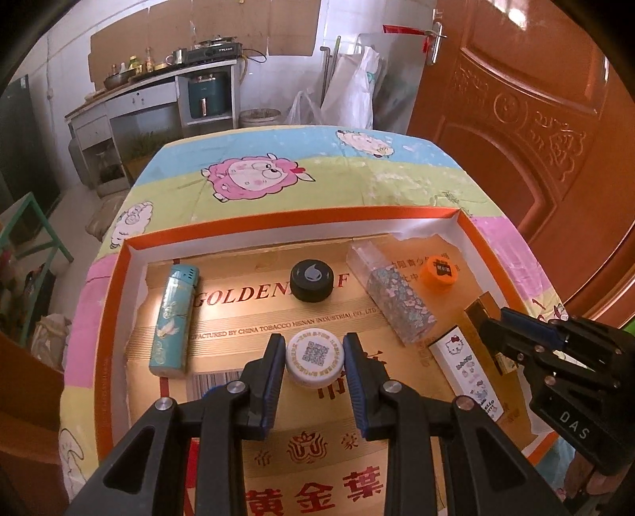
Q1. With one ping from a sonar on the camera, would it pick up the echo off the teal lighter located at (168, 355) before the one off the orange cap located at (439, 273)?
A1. yes

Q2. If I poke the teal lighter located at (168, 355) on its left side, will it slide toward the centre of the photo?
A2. yes

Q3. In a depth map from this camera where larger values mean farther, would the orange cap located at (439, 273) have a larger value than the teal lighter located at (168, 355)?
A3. yes

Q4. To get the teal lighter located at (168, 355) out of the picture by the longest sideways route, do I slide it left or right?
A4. right

